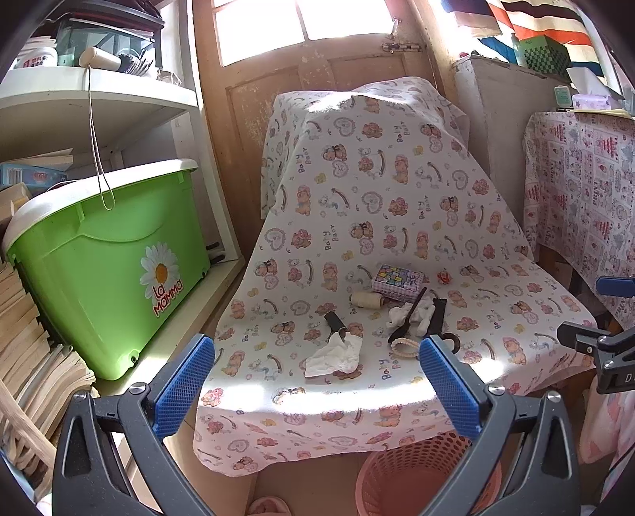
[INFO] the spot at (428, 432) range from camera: 22.4 cm.
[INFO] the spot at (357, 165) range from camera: 36.7 cm.
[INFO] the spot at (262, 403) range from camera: 24.3 cm.
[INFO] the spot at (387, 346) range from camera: 28.8 cm.
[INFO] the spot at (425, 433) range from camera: 22.4 cm.
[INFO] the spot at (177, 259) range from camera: 43.6 cm.
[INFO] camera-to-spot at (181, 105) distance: 39.0 cm.
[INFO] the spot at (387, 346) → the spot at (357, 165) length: 27.6 cm.
